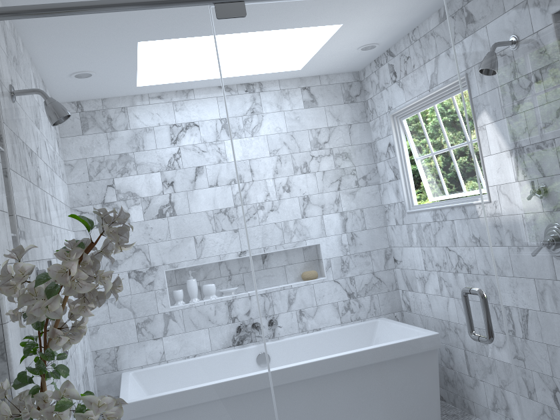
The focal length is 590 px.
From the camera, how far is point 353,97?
275 inches

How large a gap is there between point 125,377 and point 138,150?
8.20 ft

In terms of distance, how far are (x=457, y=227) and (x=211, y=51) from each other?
3.51 m

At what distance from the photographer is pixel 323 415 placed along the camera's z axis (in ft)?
15.3

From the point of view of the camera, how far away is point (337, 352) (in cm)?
556

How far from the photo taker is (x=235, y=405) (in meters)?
4.71

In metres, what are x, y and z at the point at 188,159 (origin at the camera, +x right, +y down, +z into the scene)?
(-1.02, -0.56, 6.56)

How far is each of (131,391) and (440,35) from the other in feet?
15.5

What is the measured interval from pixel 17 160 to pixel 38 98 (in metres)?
1.21

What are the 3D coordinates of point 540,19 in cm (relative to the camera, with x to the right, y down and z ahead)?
(254, -187, 578)

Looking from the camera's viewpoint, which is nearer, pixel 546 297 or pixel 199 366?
pixel 546 297

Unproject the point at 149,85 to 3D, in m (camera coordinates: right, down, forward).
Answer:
(-1.52, -1.44, 6.77)

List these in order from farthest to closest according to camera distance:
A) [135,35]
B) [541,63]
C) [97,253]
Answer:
[135,35]
[541,63]
[97,253]

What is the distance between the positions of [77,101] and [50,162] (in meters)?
1.21

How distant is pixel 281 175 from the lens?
647 cm

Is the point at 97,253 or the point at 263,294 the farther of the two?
the point at 263,294

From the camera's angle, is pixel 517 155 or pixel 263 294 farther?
pixel 263 294

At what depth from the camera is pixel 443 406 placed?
16.9 feet

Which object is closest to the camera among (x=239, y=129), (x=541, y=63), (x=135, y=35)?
(x=541, y=63)

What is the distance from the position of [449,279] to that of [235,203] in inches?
91.3

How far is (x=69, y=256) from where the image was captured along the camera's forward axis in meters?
1.25

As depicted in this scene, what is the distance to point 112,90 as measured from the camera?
6.76 meters

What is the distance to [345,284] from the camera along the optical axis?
5912 mm
